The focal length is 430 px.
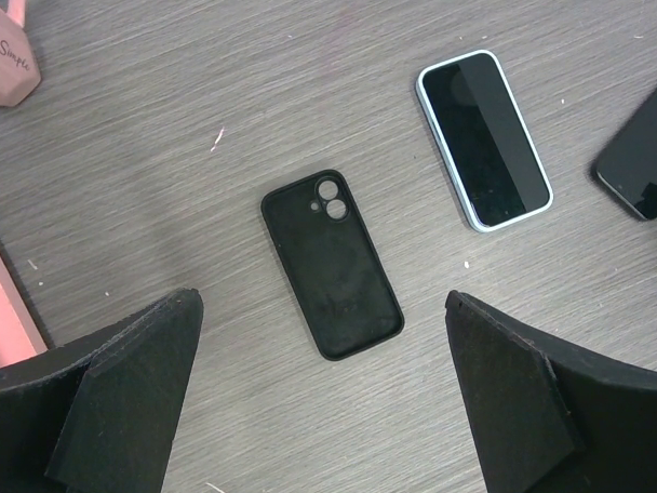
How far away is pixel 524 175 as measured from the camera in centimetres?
35.9

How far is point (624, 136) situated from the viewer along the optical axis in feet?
1.223

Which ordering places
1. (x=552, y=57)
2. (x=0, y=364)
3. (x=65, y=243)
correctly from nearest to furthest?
(x=0, y=364), (x=65, y=243), (x=552, y=57)

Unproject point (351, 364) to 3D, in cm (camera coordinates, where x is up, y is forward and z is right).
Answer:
(-9.9, 35.5, 2.0)

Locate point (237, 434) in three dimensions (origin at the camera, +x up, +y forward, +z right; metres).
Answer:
(-0.155, 0.348, -0.075)

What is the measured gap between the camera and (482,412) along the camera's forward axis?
11.6 centimetres

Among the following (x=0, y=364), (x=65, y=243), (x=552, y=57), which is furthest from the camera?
(x=552, y=57)

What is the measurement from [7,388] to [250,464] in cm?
32.4

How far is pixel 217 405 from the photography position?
13.75 inches

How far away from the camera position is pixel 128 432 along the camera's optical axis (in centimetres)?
9.5

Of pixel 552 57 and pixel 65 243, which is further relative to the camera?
pixel 552 57

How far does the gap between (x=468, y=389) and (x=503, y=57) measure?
0.348 m

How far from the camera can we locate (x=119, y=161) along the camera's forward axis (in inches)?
14.24

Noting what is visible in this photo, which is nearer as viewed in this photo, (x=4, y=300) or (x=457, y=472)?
(x=4, y=300)

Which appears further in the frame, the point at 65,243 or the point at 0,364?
the point at 65,243

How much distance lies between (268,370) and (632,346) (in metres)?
0.316

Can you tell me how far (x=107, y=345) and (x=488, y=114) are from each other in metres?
0.355

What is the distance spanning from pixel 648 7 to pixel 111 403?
1.696ft

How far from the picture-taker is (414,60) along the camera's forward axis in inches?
14.77

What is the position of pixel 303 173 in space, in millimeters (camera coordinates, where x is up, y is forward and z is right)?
(63, 365, -22)

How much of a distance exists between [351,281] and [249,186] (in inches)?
4.68

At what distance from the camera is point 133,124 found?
0.364 m

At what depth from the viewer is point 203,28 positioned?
0.372m
